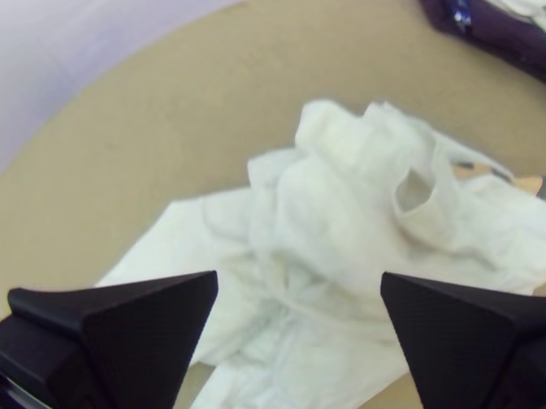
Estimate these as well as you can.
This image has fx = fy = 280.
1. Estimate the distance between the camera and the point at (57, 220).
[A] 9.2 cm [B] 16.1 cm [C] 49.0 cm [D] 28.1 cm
[D] 28.1 cm
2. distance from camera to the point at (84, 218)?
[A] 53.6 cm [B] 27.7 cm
[B] 27.7 cm
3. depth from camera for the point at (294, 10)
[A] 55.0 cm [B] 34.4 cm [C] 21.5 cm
[B] 34.4 cm
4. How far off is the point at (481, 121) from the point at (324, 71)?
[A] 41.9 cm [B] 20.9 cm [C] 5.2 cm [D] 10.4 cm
[B] 20.9 cm
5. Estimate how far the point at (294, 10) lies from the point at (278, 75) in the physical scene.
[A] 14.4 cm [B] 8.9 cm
[A] 14.4 cm
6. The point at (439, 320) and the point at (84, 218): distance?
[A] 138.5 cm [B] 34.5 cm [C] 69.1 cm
[B] 34.5 cm
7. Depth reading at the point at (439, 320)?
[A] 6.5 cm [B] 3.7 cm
[A] 6.5 cm
